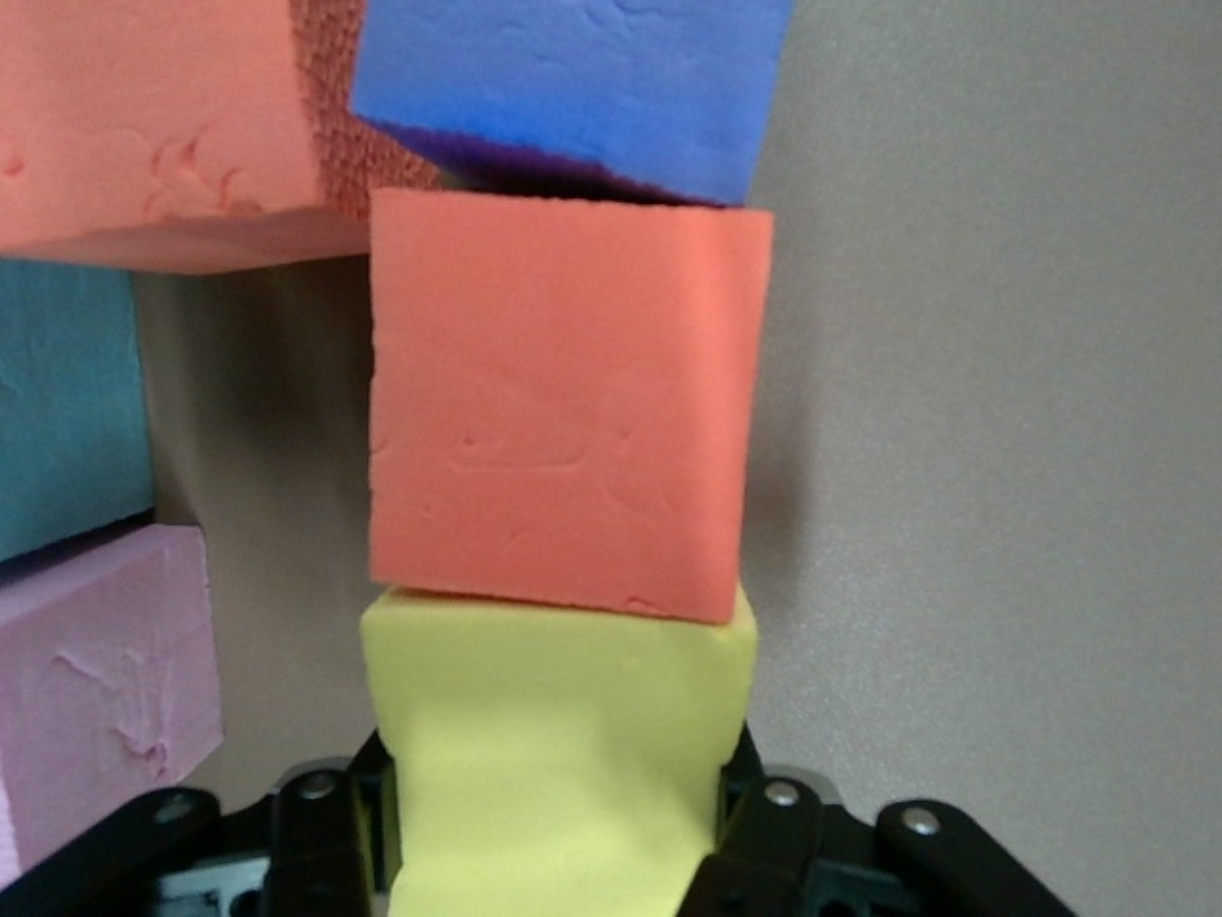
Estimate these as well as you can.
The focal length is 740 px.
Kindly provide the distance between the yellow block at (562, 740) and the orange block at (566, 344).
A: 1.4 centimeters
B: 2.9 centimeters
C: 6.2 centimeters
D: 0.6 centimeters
C
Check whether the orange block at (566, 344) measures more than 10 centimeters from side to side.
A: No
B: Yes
A
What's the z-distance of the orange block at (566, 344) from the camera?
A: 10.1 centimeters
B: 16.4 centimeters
A
